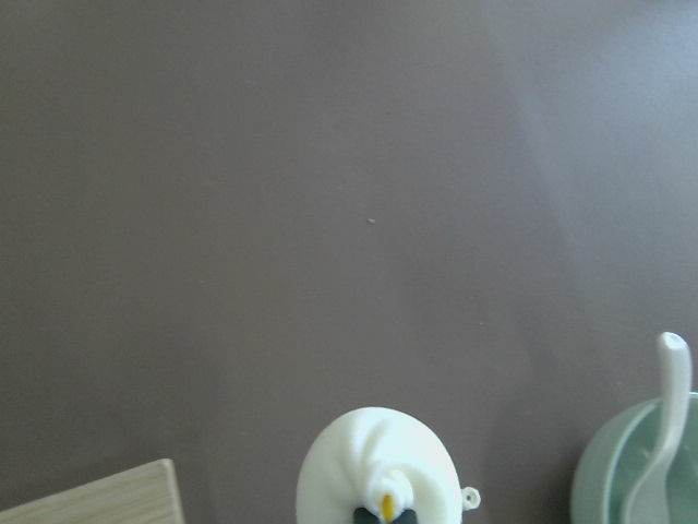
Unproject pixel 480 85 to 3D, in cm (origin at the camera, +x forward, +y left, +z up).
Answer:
(37.0, -9.5, 13.1)

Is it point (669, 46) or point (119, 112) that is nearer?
point (119, 112)

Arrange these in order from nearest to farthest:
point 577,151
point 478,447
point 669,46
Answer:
point 478,447 → point 577,151 → point 669,46

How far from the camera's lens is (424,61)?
36.4 centimetres

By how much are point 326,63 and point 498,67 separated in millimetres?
133

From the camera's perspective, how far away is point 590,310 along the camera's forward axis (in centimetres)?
34.1

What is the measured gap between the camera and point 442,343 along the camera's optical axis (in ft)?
1.02

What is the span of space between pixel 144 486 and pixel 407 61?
310 millimetres

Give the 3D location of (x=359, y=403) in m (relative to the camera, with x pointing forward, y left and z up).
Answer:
(0.288, -0.006, -0.078)

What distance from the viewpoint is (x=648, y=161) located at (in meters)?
0.39

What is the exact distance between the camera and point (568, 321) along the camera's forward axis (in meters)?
0.34

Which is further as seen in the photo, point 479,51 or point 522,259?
point 479,51

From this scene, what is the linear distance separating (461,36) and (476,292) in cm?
19.5

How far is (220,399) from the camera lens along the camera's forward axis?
27.1cm

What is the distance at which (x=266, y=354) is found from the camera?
28.3 cm

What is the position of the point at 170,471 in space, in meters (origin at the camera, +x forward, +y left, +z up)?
(0.251, 0.088, -0.102)

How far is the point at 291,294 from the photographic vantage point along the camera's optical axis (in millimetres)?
295

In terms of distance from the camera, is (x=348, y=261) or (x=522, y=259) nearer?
(x=348, y=261)

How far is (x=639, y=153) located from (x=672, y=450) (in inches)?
8.72

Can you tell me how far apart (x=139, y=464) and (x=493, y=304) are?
8.77 inches

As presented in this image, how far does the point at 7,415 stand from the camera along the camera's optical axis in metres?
0.24

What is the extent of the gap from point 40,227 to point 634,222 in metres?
0.39

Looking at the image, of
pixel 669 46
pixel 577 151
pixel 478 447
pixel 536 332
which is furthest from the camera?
pixel 669 46
